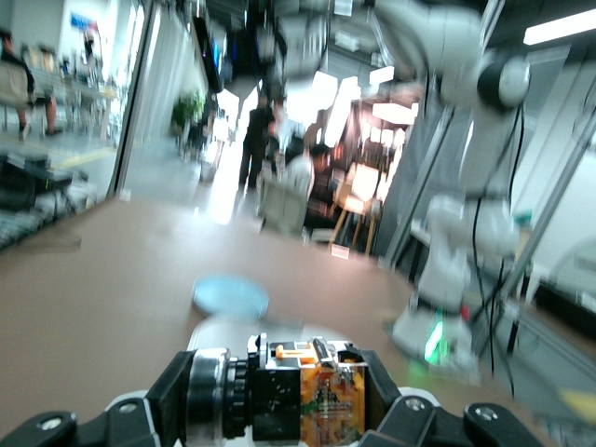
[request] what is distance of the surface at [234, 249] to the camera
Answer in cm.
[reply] Approx. 121.6 cm.
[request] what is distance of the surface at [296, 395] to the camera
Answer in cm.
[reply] Approx. 12.8 cm.
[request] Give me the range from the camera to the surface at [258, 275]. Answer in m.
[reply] Approx. 1.062 m.
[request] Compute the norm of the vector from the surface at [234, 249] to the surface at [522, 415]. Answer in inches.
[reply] Approx. 35.3 in.
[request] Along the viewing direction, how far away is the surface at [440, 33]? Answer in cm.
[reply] Approx. 65.7 cm.
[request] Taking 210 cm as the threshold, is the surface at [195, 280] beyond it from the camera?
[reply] No.
